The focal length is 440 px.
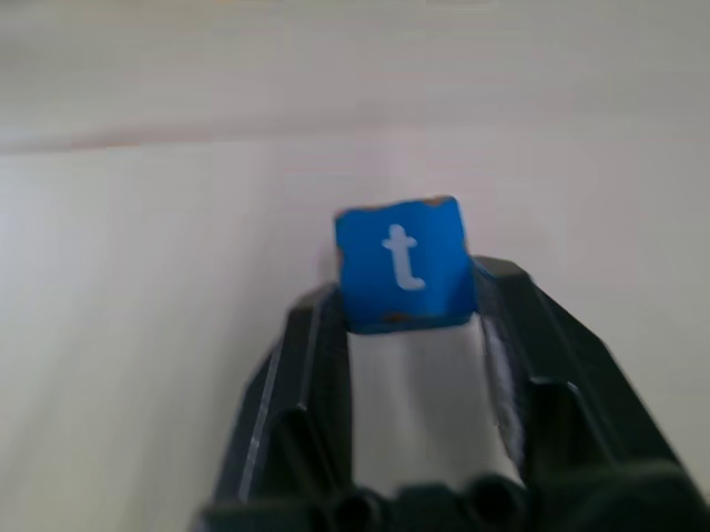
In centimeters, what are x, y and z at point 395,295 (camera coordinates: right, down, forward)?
(1.1, 0.7, 10.1)

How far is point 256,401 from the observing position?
0.069 meters

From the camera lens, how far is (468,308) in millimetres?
99

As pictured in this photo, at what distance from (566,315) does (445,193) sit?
62 millimetres

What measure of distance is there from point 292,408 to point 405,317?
4.3 cm

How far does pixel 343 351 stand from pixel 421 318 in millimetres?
21

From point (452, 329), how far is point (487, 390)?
16 millimetres

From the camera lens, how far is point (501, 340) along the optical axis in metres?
0.073

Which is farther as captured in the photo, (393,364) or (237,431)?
(393,364)

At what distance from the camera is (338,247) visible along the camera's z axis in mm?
107

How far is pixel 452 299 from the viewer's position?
0.099m

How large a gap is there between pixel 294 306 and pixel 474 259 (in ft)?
0.139

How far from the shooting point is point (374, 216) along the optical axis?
107mm

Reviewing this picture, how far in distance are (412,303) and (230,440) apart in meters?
0.051

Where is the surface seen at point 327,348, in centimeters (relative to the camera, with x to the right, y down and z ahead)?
(-0.4, 1.5, 8.1)

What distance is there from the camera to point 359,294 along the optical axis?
10.3cm

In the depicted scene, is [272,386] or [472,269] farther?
[472,269]

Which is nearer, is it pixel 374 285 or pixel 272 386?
pixel 272 386

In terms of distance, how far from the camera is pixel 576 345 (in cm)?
6.7

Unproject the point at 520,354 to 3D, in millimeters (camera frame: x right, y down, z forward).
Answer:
(26, 13, 66)

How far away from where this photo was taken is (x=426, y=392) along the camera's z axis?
3.88 inches
